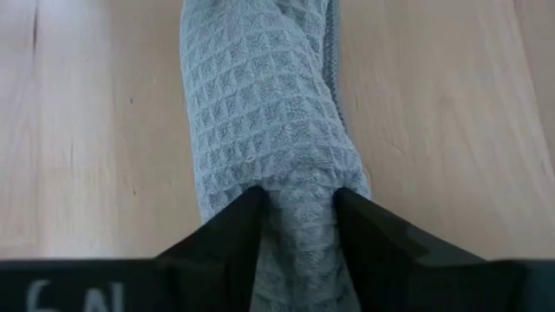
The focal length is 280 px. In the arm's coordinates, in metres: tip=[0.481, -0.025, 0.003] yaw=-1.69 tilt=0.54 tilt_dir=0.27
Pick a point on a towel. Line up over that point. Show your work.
Towel: at (270, 142)
Where the gripper would land: (303, 204)
Error right in the picture ≈ -0.010 m
Error up in the picture ≈ 0.022 m
Picture right, in the arm's axes = (cos(yaw), sin(yaw)) = (cos(-1.69), sin(-1.69)) = (-0.119, -0.993)
Picture up, in the arm's axes = (-sin(yaw), cos(yaw)) = (0.993, -0.119)
Move = error right * picture right + error up * picture up = -0.010 * (-0.119, -0.993) + 0.022 * (0.993, -0.119) = (0.023, 0.007) m
Target = tip + move = (0.481, -0.025) + (0.023, 0.007) = (0.504, -0.018) m
Distance to move = sqrt(0.023^2 + 0.007^2) = 0.024 m
Already lined up (within 0.02 m)? 0.024 >= 0.02, so no
